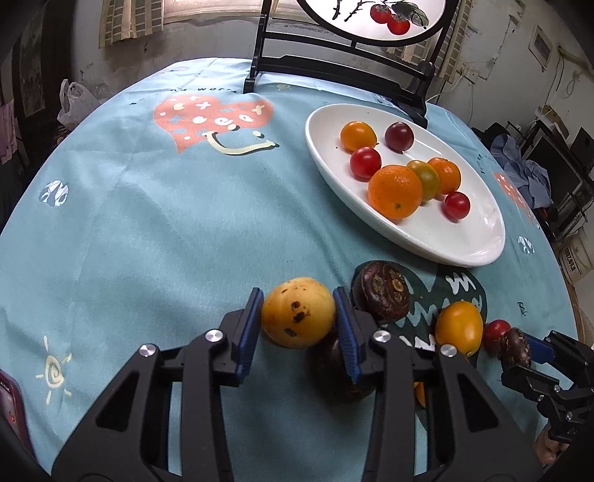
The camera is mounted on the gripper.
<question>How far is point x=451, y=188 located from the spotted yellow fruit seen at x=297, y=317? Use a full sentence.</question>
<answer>The straight-line distance between point x=451, y=188 and the spotted yellow fruit seen at x=297, y=317 is 21.0 cm.</answer>
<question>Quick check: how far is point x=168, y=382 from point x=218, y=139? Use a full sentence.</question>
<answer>Measured in 3D, the distance from point x=168, y=382 to point x=218, y=139 is 21.4 cm.</answer>
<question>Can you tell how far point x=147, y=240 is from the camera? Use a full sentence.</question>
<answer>The z-distance from the camera to point x=147, y=240 is 13.2 cm.</answer>
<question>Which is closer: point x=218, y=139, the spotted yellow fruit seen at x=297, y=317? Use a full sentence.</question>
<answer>Of point x=218, y=139 and the spotted yellow fruit seen at x=297, y=317, the one in front from the camera's view is the spotted yellow fruit seen at x=297, y=317.</answer>
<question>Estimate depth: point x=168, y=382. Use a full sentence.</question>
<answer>The camera depth at point x=168, y=382 is 6.4 cm.</answer>
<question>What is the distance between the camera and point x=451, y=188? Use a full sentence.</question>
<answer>Relative to the camera, point x=451, y=188 sits at a depth of 19.7 cm.</answer>
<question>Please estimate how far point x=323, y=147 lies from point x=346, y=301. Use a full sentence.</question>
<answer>The 3D distance between point x=323, y=147 and point x=346, y=301 comes to 16.7 cm.</answer>
